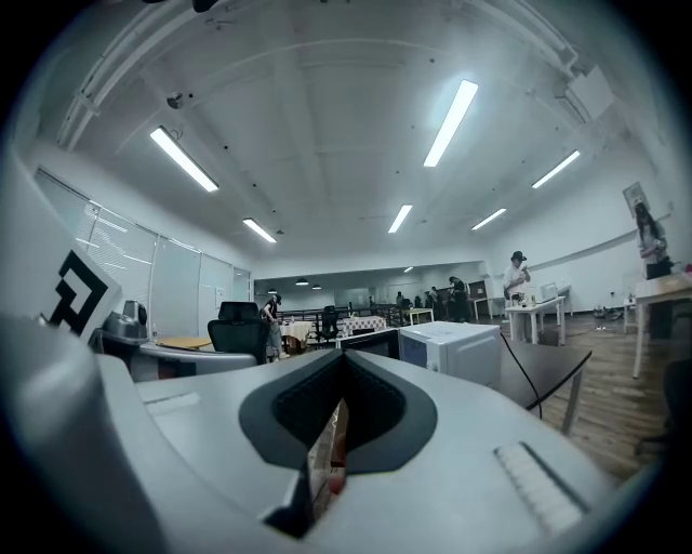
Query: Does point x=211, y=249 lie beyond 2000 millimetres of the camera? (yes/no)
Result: yes
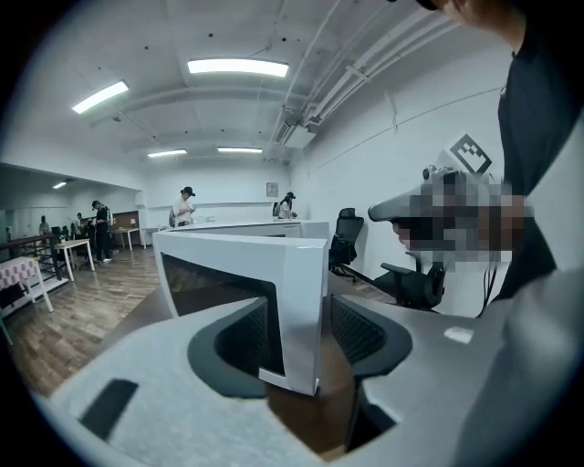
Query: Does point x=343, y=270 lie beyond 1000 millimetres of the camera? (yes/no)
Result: yes
